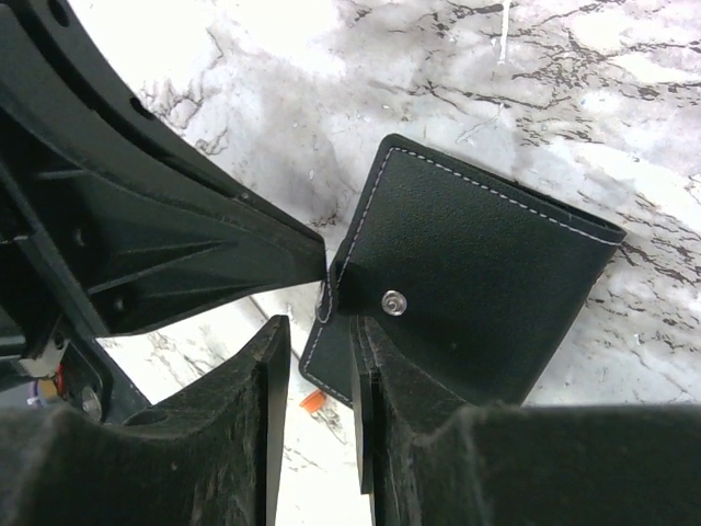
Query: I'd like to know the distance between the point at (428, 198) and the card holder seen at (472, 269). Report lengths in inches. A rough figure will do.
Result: 1 inch or so.
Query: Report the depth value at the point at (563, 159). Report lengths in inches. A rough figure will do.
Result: 6 inches from the camera.
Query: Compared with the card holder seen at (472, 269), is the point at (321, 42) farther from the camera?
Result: yes
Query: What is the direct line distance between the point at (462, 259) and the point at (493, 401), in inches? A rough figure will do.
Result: Best guess: 2 inches.
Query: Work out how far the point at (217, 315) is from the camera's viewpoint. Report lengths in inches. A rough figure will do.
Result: 11 inches or so.
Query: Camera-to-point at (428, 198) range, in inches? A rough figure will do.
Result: 6 inches.
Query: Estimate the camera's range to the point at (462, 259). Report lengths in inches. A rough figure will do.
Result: Approximately 6 inches.
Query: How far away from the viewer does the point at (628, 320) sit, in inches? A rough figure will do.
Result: Its depth is about 6 inches.
